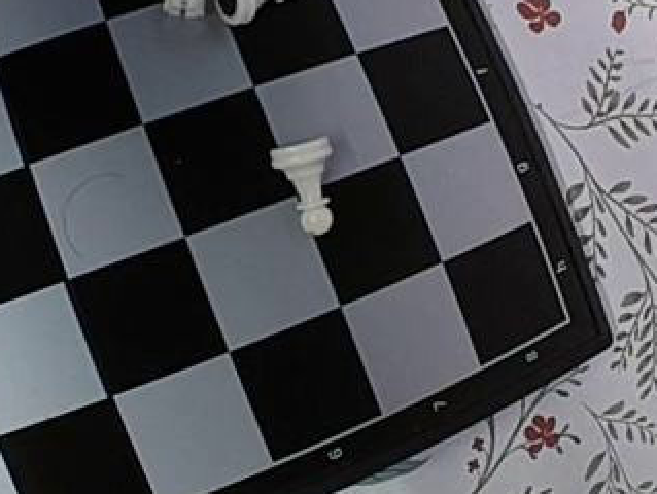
closest to lens, point (627, 268) or point (87, 126)	Point (87, 126)
measured depth of point (390, 192)	19 centimetres
camera-to-point (25, 480) distance	16 centimetres
point (604, 385) depth value	22 centimetres
sensor-to-point (509, 406) distance	21 centimetres
